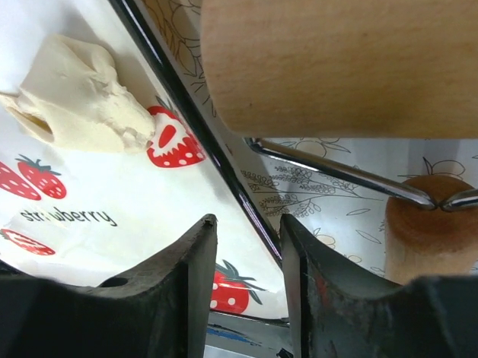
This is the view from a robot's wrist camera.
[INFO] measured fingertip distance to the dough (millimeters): 83
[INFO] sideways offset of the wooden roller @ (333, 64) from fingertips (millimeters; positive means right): 15
